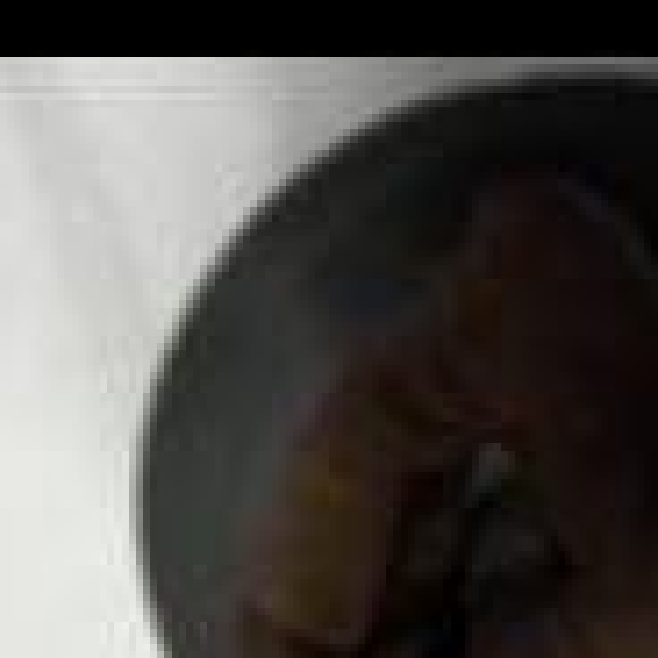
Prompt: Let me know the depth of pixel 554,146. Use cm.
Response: roughly 18.3 cm

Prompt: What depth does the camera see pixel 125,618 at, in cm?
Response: roughly 24.6 cm

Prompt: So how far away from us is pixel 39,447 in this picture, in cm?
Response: roughly 24.6 cm

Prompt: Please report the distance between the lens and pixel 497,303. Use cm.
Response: roughly 13.5 cm

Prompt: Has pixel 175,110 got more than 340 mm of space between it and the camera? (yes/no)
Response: no

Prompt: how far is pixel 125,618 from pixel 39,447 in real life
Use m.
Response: roughly 0.052 m

